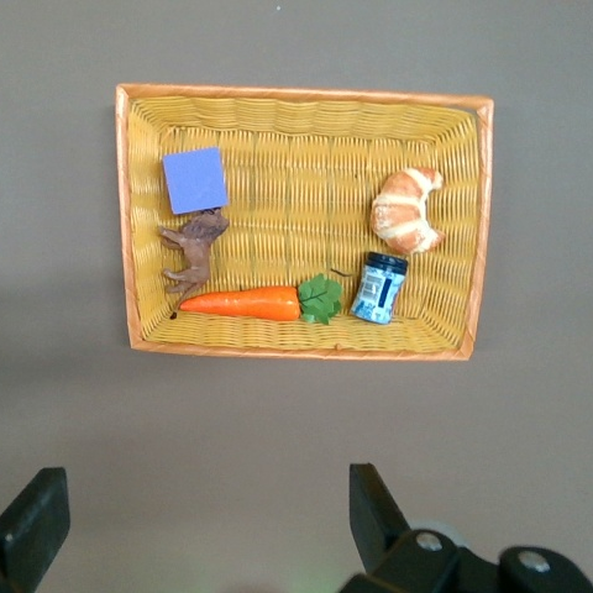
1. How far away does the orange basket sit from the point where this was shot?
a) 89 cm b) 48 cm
b
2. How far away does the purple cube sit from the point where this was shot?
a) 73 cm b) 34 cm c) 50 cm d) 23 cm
c
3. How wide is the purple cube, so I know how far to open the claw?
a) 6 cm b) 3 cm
a
